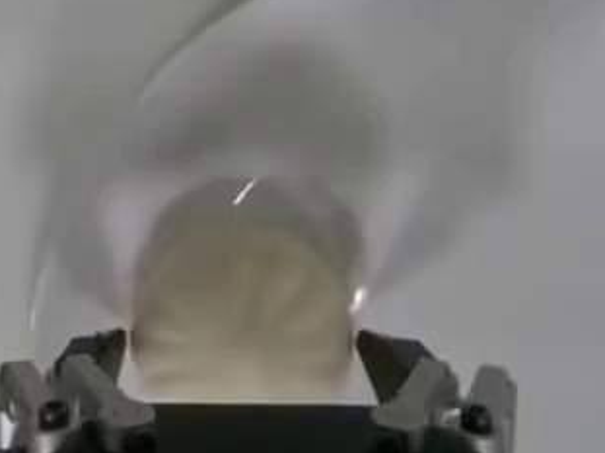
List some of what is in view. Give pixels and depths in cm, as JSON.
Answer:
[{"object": "bun", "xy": [236, 310], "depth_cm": 24.4}]

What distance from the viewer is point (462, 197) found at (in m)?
0.256

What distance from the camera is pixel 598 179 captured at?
26.1cm

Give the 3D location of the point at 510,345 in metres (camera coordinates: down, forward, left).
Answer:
(0.046, 0.266, -0.079)

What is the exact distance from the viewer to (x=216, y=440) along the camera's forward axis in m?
0.152

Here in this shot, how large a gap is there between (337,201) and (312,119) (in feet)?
0.107

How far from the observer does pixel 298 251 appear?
0.251 meters

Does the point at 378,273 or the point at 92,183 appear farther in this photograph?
the point at 378,273

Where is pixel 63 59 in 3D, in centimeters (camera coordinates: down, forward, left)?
(-6.5, 24.0, 9.4)

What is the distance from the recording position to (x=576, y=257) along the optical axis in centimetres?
26.5

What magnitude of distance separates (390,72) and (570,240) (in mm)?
96

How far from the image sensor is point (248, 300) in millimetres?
245

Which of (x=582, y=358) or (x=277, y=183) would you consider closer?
(x=277, y=183)

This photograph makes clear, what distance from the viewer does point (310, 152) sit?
242 millimetres

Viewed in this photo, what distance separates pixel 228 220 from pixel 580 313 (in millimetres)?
142

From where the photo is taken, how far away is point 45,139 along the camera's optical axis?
24.2 cm

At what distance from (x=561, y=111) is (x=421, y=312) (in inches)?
3.60

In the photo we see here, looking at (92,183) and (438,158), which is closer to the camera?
(92,183)
